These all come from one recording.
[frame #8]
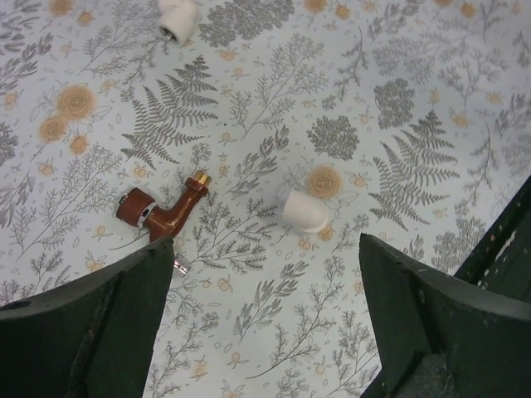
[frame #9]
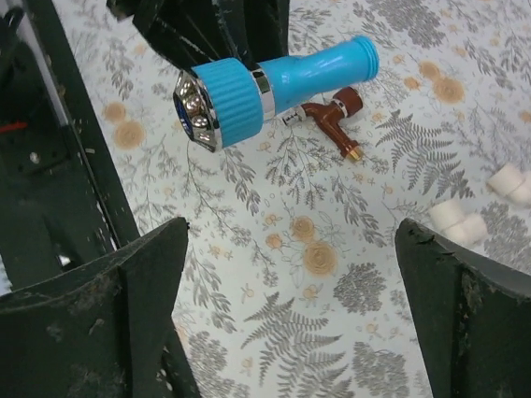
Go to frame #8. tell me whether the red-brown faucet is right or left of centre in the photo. left
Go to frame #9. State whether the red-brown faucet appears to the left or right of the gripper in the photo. right
